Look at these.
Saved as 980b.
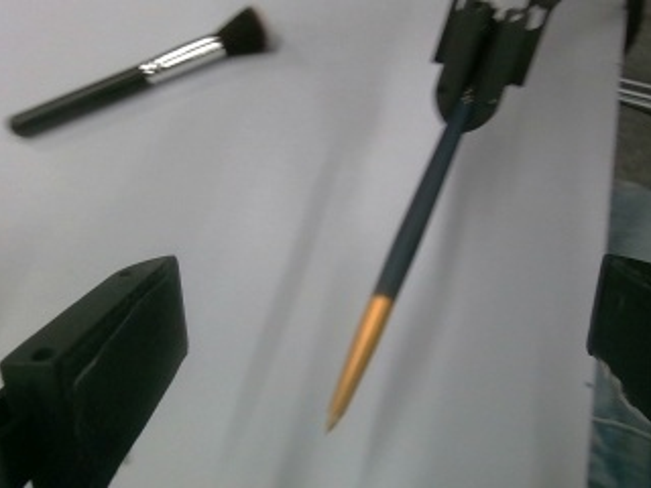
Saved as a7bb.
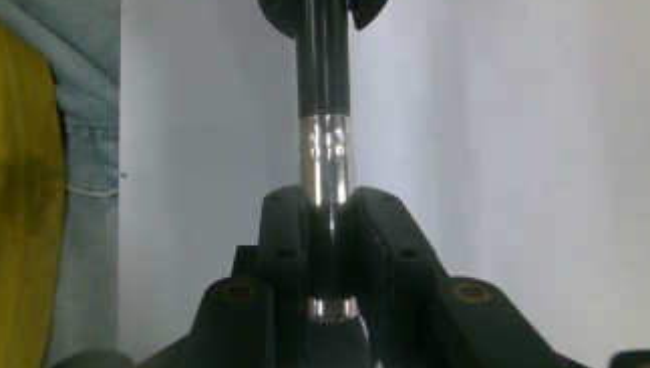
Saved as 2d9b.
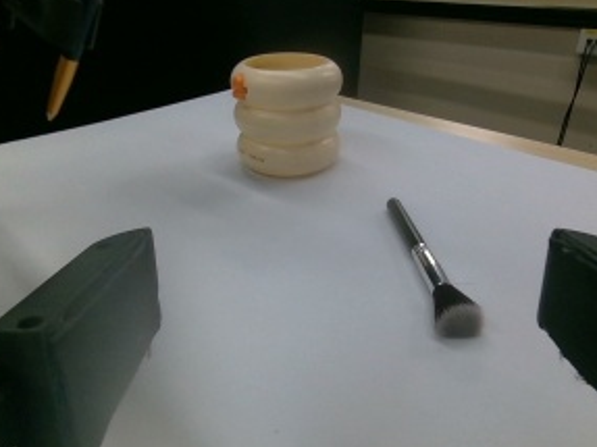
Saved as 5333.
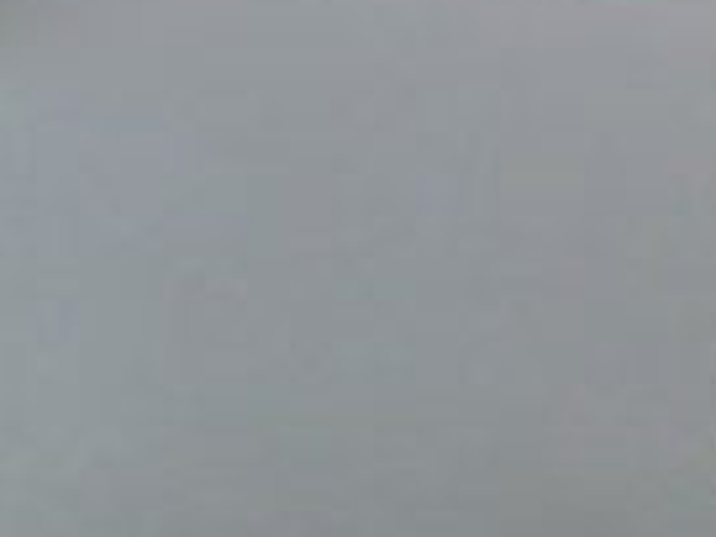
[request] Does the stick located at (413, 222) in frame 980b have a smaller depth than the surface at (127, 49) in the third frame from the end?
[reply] Yes
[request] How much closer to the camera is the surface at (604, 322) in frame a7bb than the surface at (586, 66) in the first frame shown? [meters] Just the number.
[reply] 0.100
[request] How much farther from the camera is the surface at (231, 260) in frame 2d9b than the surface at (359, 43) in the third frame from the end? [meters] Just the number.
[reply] 0.140
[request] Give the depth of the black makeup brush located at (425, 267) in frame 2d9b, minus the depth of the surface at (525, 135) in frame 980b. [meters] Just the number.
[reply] 0.047
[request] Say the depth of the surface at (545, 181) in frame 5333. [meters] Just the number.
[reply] 0.287
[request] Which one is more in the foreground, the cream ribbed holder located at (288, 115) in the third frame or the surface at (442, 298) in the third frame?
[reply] surface at (442, 298) in the third frame
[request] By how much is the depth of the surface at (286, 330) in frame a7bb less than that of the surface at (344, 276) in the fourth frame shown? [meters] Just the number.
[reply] 0.185
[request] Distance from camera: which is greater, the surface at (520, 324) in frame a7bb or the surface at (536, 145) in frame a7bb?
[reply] surface at (536, 145) in frame a7bb
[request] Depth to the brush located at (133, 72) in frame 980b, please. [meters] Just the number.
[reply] 0.243
